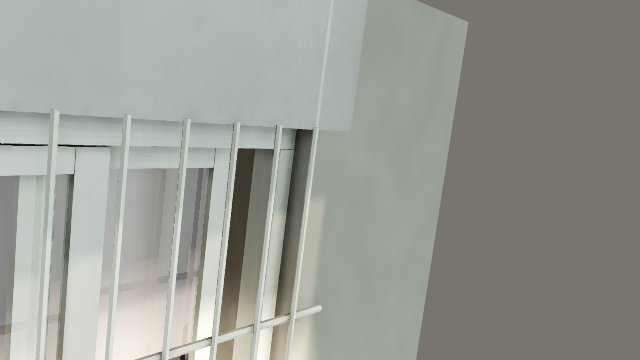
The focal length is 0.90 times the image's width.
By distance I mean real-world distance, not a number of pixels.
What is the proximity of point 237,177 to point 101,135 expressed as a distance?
50.6 cm

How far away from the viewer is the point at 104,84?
33.80 inches

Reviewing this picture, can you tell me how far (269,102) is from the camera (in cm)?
112.7

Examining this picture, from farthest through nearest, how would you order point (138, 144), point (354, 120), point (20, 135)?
point (354, 120) > point (138, 144) > point (20, 135)

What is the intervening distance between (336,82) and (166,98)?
0.443 metres

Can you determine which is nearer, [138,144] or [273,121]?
[138,144]

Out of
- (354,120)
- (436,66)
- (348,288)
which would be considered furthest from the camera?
(436,66)

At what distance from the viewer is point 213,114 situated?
3.367 ft

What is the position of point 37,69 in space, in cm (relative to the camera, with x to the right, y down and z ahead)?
(-38.0, -14.9, 78.1)

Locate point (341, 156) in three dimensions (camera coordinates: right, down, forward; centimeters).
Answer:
(5.0, -5.4, 133.6)

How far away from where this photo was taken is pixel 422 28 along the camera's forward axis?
1.502 meters

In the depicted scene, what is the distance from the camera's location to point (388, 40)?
1.395 m

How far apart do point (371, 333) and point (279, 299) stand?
381mm

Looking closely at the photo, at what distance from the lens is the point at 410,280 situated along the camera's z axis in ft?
5.590

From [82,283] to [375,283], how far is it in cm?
81.4

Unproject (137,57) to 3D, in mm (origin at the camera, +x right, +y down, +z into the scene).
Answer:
(-281, -188, 892)

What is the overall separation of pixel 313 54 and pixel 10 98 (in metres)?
0.607

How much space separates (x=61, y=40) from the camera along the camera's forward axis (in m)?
0.799

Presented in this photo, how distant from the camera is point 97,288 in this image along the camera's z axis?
97.9cm

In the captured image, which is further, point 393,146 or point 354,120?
point 393,146

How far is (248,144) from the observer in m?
1.173

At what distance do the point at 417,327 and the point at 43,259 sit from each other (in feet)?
4.175

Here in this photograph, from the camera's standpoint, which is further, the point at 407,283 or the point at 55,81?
the point at 407,283
